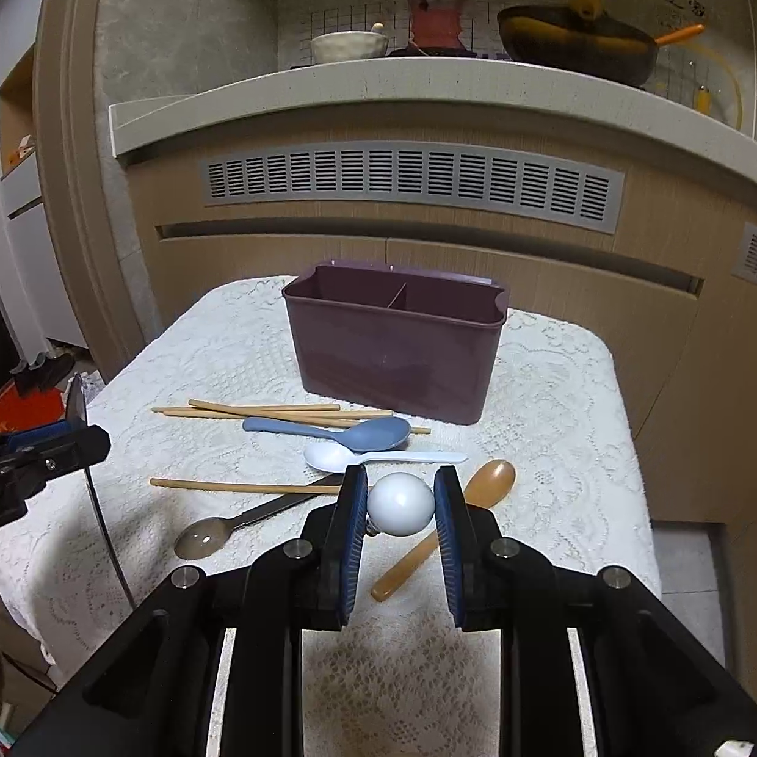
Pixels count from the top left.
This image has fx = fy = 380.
Question: What distance is there between the empty purple divided organizer at (x=391, y=354) and the white plastic spoon at (x=336, y=456)?
(A) 422 millimeters
(B) 202 millimeters
(C) 97 millimeters
(D) 881 millimeters
Answer: C

Question: 90 millimeters of clearance, enough for the empty purple divided organizer at (x=391, y=354)?
(A) Yes
(B) No
Answer: B

Question: Distance from camera: which is greater, the wooden spoon at (x=485, y=480) or the grey vent at (x=415, y=177)?
(A) the wooden spoon
(B) the grey vent
Answer: B

Question: When you look at this photo, can you tell me which of the two, the blue spoon at (x=369, y=434) or the white round-headed utensil at (x=401, y=504), is positioned farther away from the camera that took it?
(A) the white round-headed utensil
(B) the blue spoon
Answer: B

